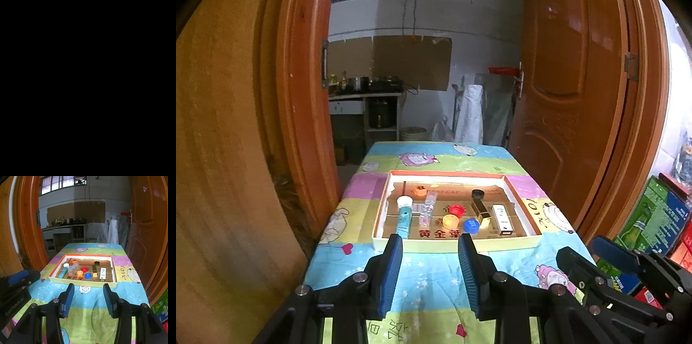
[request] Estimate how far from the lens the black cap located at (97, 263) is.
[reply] About 43 centimeters.
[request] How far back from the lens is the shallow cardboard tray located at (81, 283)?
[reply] About 31 centimeters.
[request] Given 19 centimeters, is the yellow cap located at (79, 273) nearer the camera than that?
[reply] No.
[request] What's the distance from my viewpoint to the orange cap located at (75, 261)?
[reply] About 47 centimeters.
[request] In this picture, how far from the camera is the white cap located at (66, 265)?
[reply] About 43 centimeters.
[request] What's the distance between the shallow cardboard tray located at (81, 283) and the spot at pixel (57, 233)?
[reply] About 187 centimeters.
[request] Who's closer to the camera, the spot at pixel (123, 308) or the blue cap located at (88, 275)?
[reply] The spot at pixel (123, 308).
